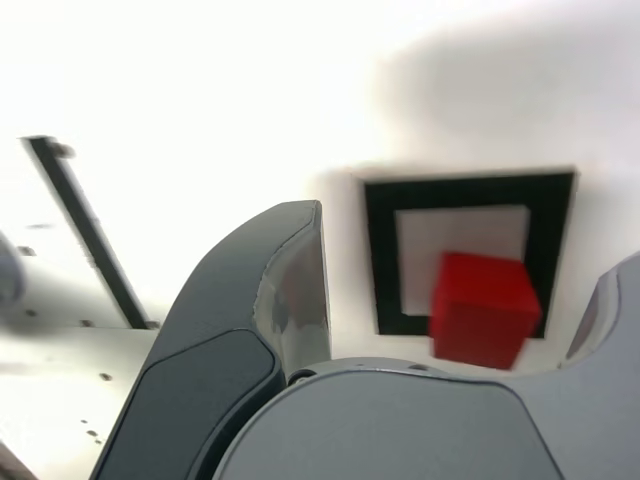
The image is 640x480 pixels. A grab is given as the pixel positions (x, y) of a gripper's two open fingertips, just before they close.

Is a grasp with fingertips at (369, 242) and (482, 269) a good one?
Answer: No

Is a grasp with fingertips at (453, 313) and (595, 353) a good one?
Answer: No

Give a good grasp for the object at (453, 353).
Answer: [[394, 289], [555, 304]]

